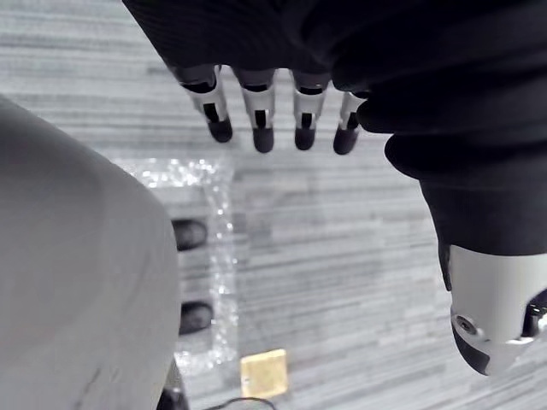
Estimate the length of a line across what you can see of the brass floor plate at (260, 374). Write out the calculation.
Real size ~ 11.5 cm
Endpoints: (241, 376), (286, 373)
Size in the image = sqrt((286 - 241)**2 + (376 - 373)**2) = 45 px
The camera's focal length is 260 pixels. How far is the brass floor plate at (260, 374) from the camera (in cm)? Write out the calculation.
Depth = focal length * real size / size in the image = 260 * 11.5 / 45 = 66.4 cm
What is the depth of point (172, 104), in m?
0.569
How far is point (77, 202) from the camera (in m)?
0.091
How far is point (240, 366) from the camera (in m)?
0.632
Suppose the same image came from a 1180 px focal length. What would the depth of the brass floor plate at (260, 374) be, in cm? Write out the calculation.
Depth = focal length * real size / size in the image = 1180 * 11.5 / 45 = 301.6 cm
